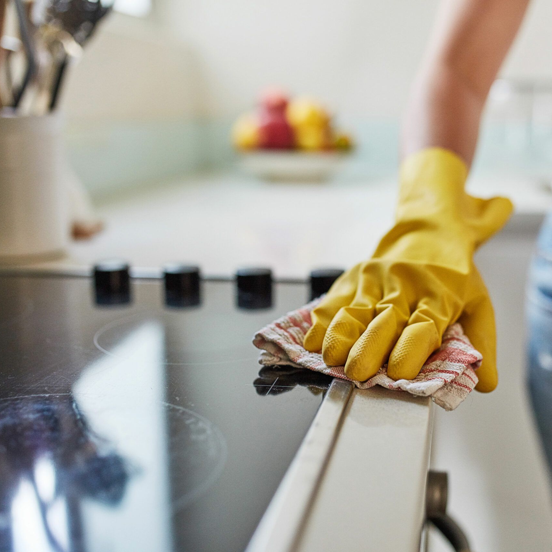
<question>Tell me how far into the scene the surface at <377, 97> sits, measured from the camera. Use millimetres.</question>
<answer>It's roughly 2247 mm from the lens.</answer>
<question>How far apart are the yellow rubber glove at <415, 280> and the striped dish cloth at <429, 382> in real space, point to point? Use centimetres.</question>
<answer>My estimate is 14.8 cm.</answer>
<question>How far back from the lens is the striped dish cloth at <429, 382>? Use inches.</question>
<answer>Looks like 28.0 in.</answer>
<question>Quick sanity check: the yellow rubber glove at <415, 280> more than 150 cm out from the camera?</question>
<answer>no</answer>
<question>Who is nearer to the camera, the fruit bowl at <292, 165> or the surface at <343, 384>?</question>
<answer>The surface at <343, 384>, I think.</answer>
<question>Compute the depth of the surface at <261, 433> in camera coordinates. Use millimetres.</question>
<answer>I'd estimate 686 mm.</answer>
